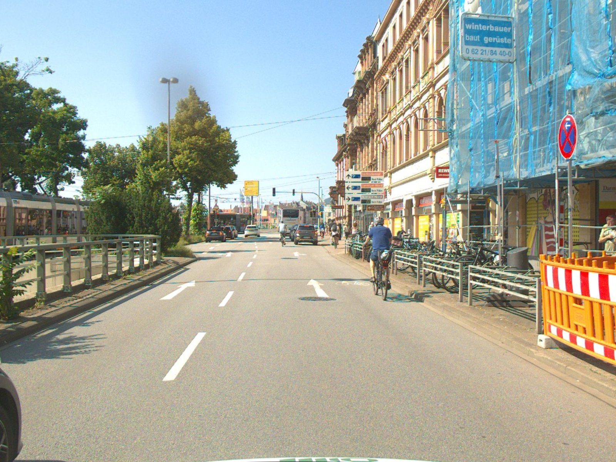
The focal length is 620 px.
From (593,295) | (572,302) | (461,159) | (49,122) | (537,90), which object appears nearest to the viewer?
(593,295)

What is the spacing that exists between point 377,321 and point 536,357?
3.17m

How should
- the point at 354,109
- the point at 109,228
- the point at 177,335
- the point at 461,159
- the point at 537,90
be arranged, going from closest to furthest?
the point at 177,335 → the point at 537,90 → the point at 461,159 → the point at 109,228 → the point at 354,109

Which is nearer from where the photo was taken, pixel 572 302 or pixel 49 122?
pixel 572 302

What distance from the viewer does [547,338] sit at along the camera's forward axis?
7946 mm

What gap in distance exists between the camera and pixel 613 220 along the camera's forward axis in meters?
13.4

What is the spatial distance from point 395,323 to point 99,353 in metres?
4.70

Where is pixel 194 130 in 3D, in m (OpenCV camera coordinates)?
(-10.35, -8.75, 56.35)

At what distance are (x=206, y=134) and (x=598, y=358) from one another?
52.5 metres

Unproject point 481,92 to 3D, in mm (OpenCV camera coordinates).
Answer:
(5333, -4070, 19191)

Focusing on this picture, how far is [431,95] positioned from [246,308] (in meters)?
23.3

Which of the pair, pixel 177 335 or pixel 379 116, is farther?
pixel 379 116

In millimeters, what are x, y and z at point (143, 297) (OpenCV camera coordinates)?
(-3936, 1517, 14819)

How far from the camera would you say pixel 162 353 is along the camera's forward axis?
789 centimetres

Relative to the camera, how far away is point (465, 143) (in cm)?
2097

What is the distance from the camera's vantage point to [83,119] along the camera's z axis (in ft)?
202

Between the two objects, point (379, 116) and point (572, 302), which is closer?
point (572, 302)

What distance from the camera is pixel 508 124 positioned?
16874 mm

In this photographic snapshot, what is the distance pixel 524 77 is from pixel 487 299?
613cm

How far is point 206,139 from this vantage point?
5668cm

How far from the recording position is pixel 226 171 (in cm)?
5943

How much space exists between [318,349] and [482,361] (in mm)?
2046

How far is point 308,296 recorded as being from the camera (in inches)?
553
